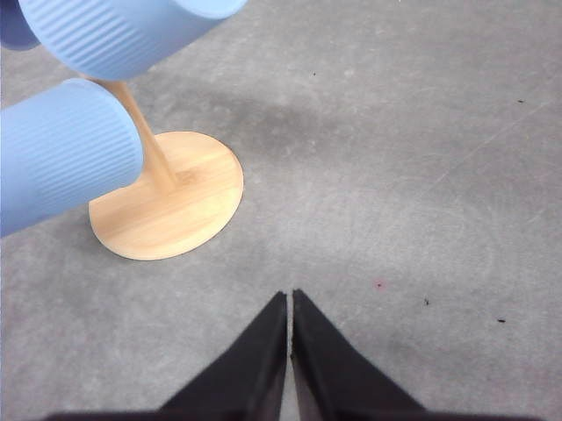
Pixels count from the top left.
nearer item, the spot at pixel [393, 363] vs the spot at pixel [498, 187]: the spot at pixel [393, 363]
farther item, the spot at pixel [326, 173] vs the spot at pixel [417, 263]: the spot at pixel [326, 173]
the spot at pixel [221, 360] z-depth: 0.083 m
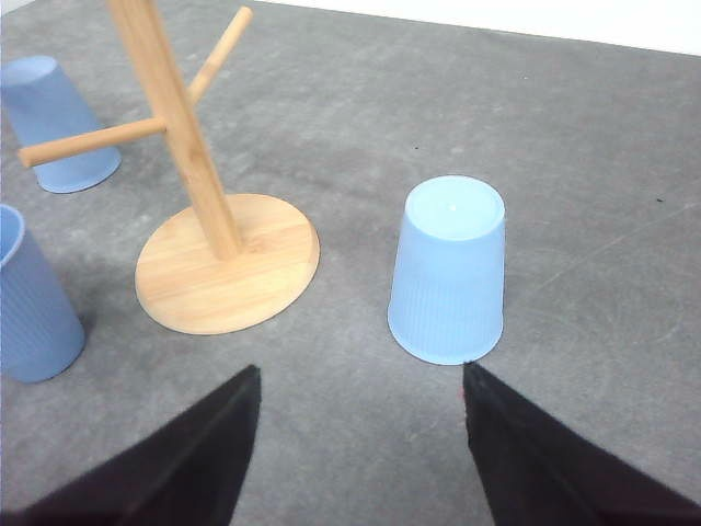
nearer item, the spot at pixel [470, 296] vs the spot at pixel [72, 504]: the spot at pixel [72, 504]
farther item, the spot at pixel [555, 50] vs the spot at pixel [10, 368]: the spot at pixel [555, 50]
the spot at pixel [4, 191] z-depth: 0.504 m
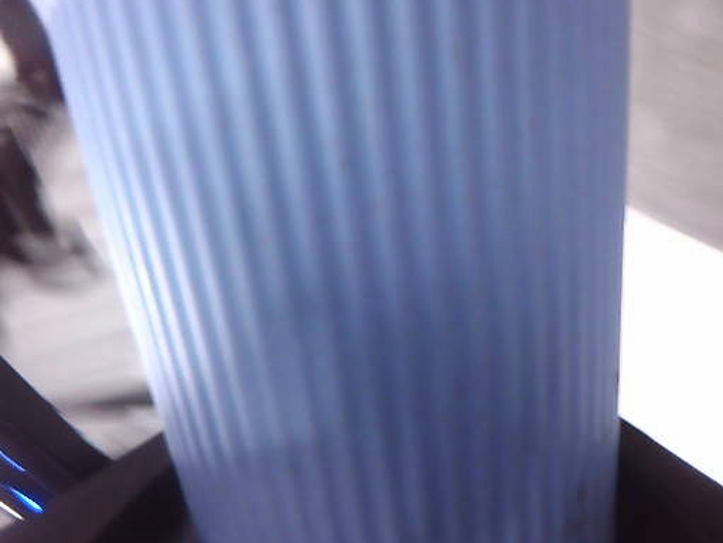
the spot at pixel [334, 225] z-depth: 0.065 m
